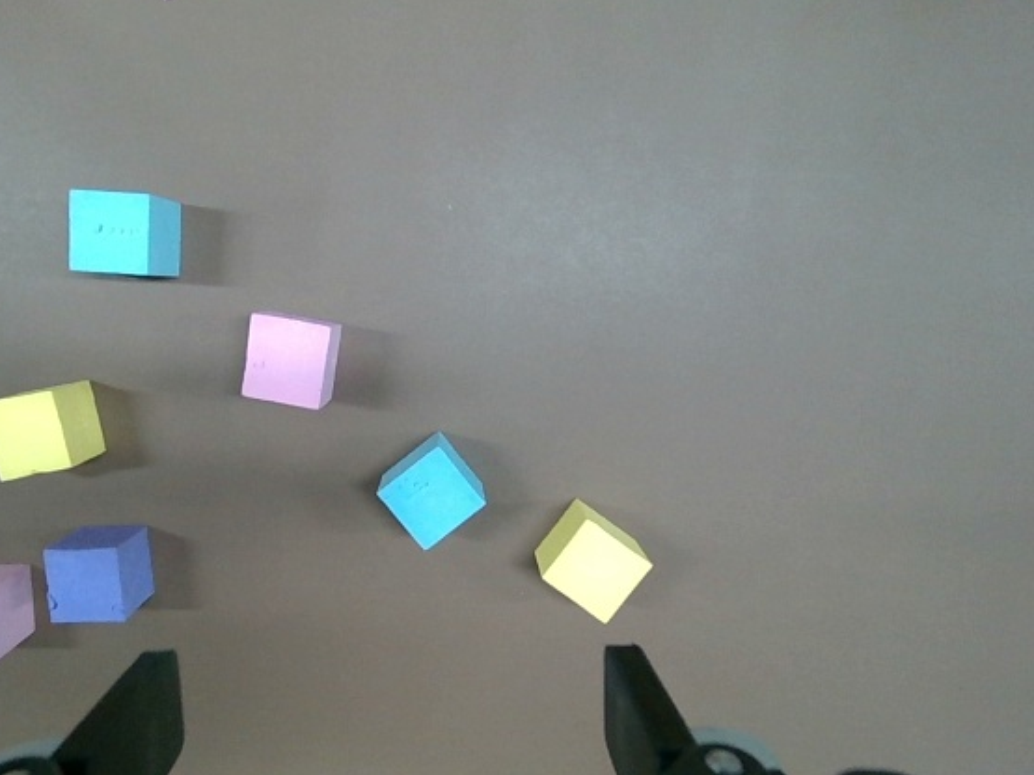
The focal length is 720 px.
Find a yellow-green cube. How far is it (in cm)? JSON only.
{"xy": [589, 559], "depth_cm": 55.2}
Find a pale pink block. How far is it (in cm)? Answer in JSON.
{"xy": [291, 349], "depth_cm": 53.2}
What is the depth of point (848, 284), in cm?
57.4
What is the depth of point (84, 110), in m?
0.567
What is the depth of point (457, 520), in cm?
55.1
